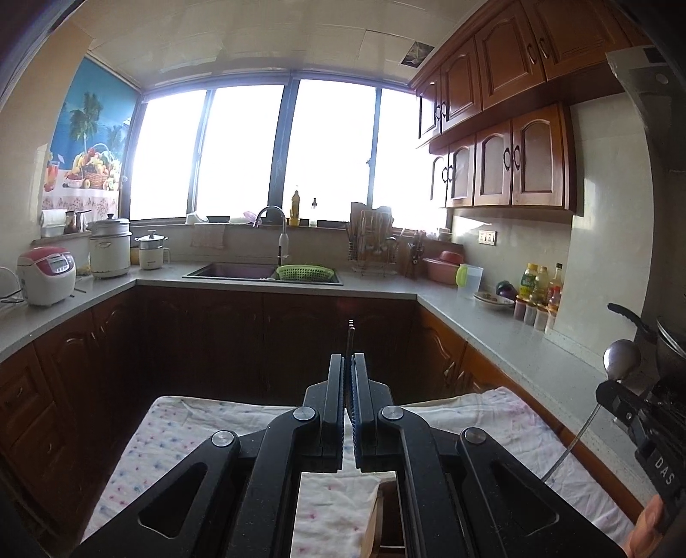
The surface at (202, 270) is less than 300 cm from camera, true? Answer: yes
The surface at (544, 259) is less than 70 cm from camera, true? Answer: no
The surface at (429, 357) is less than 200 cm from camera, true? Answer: yes
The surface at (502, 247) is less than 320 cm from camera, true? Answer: yes
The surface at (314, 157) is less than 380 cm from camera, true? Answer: yes
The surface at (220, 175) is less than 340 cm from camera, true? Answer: yes
